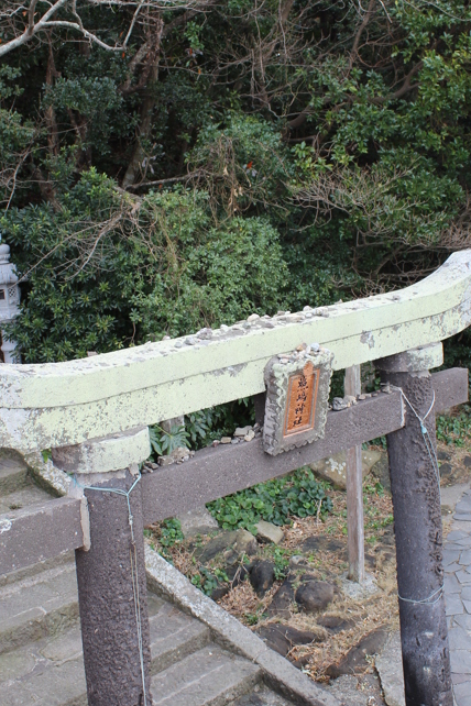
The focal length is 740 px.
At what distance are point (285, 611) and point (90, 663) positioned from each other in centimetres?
385

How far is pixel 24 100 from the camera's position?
9.91 m

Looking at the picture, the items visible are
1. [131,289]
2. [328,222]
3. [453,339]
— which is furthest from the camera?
[453,339]

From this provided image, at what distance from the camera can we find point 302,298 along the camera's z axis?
32.0 feet

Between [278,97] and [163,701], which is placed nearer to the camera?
[163,701]

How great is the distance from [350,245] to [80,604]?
7.35m

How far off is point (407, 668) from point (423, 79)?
271 inches

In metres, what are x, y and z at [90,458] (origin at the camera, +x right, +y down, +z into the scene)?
(-0.66, 0.48, 3.38)

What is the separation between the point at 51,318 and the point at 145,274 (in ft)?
4.12

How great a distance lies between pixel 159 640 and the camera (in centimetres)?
597

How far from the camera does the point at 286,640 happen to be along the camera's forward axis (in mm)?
6746

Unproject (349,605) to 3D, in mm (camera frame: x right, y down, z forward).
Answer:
(1110, 2462, 7180)

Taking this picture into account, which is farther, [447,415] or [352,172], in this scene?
[447,415]

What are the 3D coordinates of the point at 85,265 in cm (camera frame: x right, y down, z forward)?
(-164, -95, 815)

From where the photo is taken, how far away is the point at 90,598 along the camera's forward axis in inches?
140

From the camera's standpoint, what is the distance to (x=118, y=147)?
35.1 ft

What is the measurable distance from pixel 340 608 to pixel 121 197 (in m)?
4.94

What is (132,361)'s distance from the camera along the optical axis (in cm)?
337

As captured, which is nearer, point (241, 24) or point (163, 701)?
point (163, 701)

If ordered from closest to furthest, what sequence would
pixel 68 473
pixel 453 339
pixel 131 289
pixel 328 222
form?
1. pixel 68 473
2. pixel 131 289
3. pixel 328 222
4. pixel 453 339

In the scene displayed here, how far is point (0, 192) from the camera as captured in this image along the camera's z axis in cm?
900

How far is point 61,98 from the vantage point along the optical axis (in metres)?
8.89

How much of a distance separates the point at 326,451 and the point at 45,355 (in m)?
4.91
